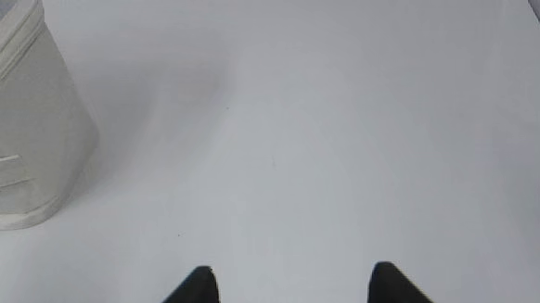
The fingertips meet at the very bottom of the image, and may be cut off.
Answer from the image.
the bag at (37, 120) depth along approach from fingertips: 24.2 centimeters.
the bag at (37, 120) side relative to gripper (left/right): Left.
